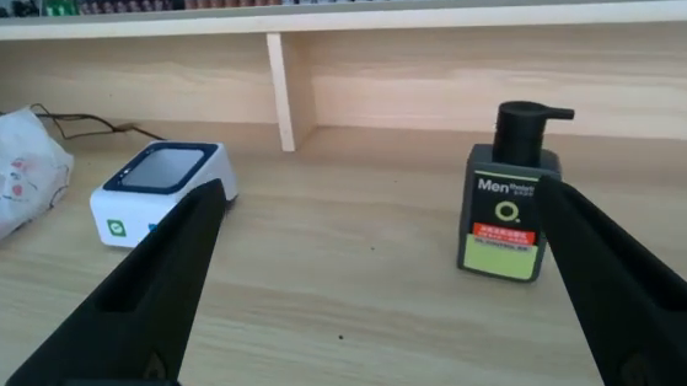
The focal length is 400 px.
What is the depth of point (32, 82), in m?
0.745
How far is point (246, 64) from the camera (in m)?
0.609
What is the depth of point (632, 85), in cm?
50.3
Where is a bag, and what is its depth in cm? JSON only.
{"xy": [16, 165], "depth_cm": 44.0}
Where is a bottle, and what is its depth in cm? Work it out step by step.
Position in the image: (499, 239)
Opposite edges: (492, 276), (528, 103)
Size in pixels = sqrt((528 - 492)^2 + (276 - 103)^2) = 177 px
Physical size: about 13.7 cm
Distance from the camera = focal length * physical size / size in pixels = 400 * 13.7 / 177 = 31.0 cm
